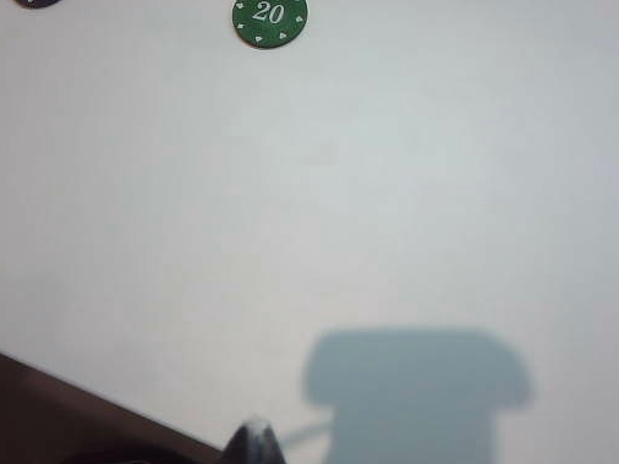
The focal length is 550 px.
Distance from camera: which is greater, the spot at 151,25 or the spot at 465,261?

the spot at 151,25

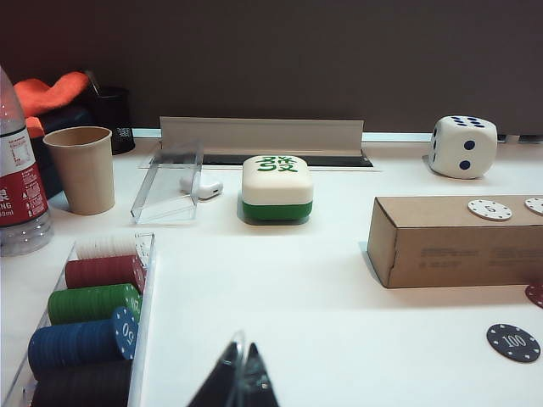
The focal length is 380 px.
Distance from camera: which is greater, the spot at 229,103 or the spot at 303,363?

the spot at 229,103

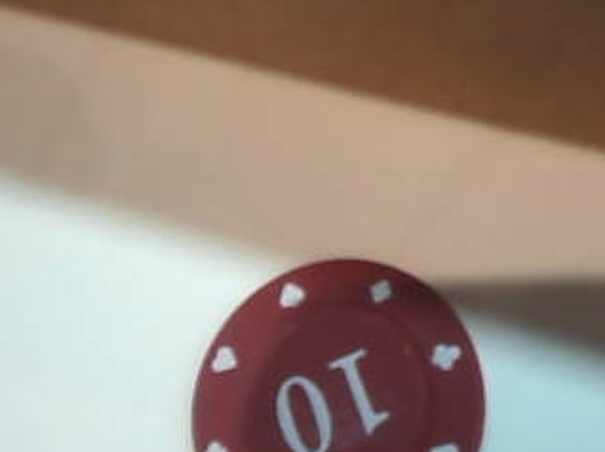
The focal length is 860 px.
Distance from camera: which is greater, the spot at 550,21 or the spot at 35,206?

the spot at 35,206

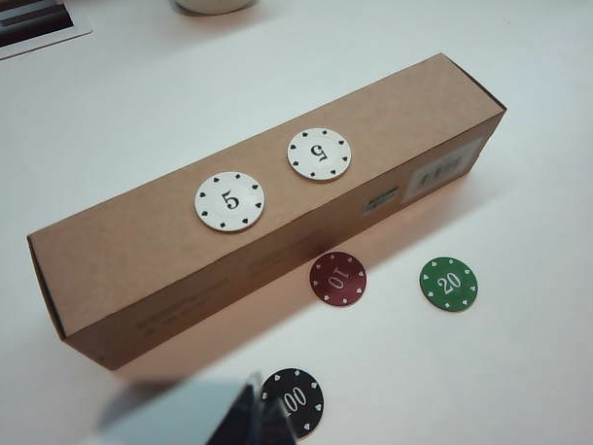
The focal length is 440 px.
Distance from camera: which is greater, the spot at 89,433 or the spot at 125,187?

the spot at 125,187

